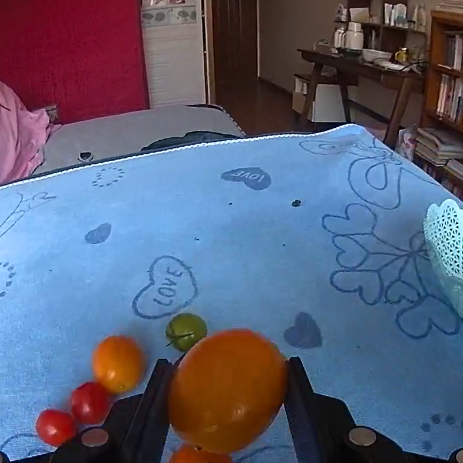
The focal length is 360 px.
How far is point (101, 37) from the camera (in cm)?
233.0
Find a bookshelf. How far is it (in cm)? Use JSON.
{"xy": [456, 101], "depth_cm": 137.1}
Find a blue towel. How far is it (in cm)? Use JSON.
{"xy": [292, 239], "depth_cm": 37.1}
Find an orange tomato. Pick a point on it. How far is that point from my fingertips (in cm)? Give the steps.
Where the fingertips would meet: at (227, 370), depth: about 13.1 cm
Orange tomato: at (230, 382), depth: about 10.2 cm
Ahead = object depth - fingertip depth = 10.2 - 13.1 = -2.9 cm
Right of the fingertips: about 0.1 cm
Down from the fingertips: about -0.4 cm
Straight-line distance = sqrt(ahead^2 + right^2 + down^2) = sqrt((-2.9)^2 + 0.1^2 + (-0.4)^2) = 2.9 cm
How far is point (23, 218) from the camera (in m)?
0.41
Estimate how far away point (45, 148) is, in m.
1.70
